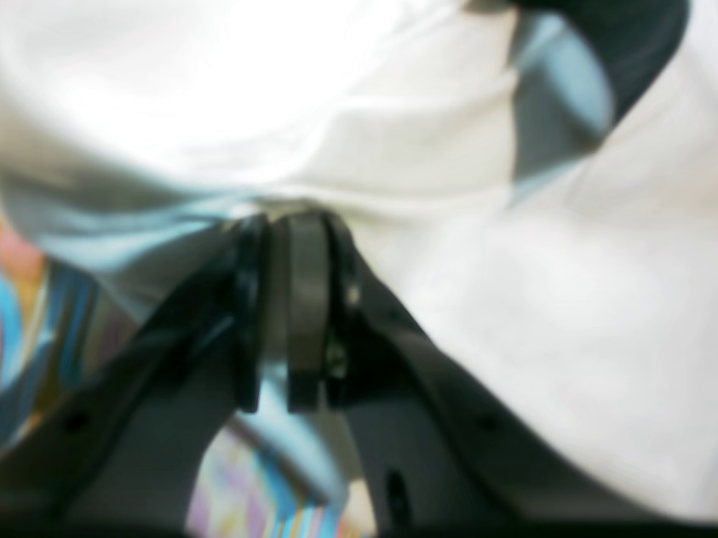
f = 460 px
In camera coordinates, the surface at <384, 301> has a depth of 9.3 cm.
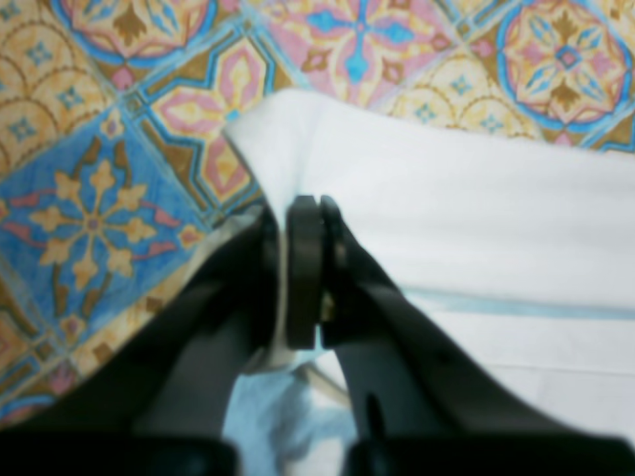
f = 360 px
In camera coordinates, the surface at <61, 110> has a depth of 17.6 cm.
